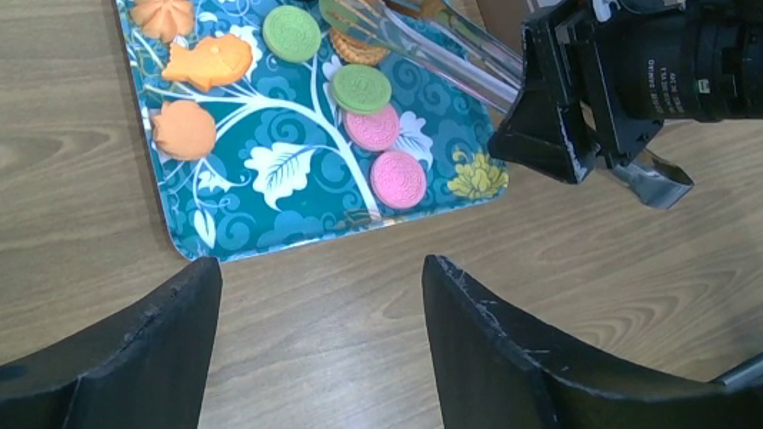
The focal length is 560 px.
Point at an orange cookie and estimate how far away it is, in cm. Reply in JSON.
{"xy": [357, 45], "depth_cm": 42.1}
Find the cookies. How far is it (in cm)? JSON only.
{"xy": [372, 126], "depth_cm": 41.2}
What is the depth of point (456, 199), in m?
0.43
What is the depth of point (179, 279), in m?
0.12
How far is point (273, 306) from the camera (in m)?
0.36
